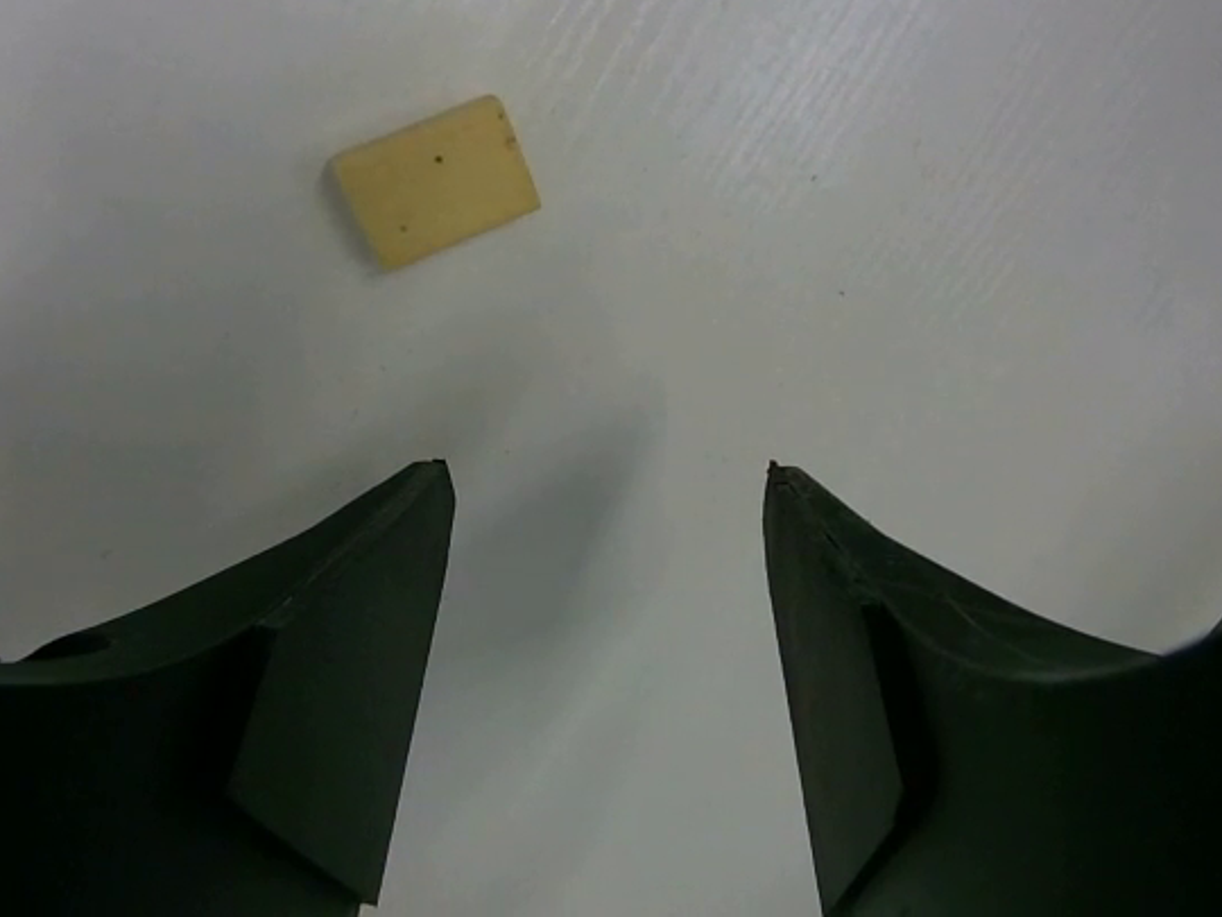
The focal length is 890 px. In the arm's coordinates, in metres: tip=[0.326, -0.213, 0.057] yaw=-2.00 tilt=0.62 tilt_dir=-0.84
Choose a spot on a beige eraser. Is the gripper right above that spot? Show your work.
Beige eraser: pixel (428, 186)
Going straight down, the gripper lands at: (546, 396)
Offset right in the image ~ -0.022 m
Offset up in the image ~ 0.046 m
Image right, in the arm's axes = (cos(yaw), sin(yaw)) = (cos(-2.00), sin(-2.00)) = (-0.416, -0.909)
Image up, in the arm's axes = (-sin(yaw), cos(yaw)) = (0.909, -0.416)
Move = offset right * image right + offset up * image up = -0.022 * (-0.416, -0.909) + 0.046 * (0.909, -0.416) = (0.051, 0.001) m
New position = tip + move = (0.326, -0.213) + (0.051, 0.001) = (0.377, -0.212) m
Distance to move = sqrt(0.051**2 + 0.001**2) = 0.051 m
Lined up (within 0.02 m)? 0.051 >= 0.02, so no
